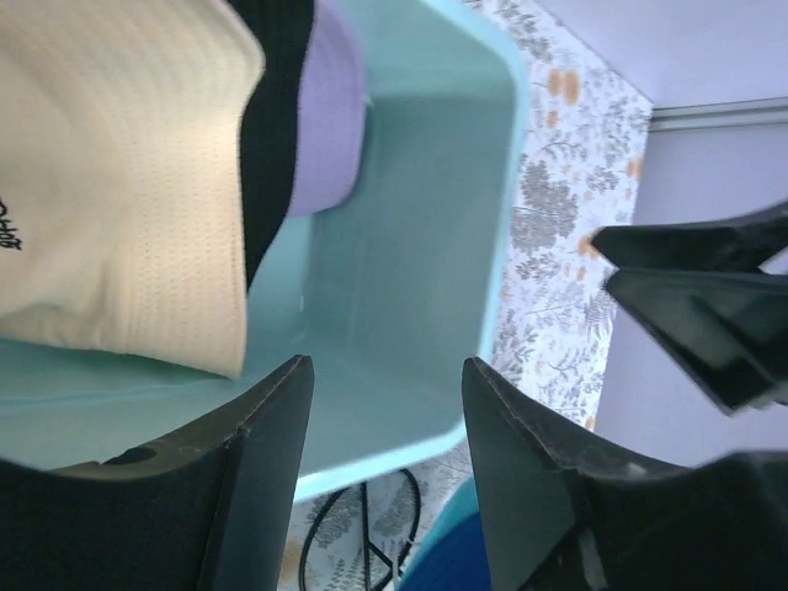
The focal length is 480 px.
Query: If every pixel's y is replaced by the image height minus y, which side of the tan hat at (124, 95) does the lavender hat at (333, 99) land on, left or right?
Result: right
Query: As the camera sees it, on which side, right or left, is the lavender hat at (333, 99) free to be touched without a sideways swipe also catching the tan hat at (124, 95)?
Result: right
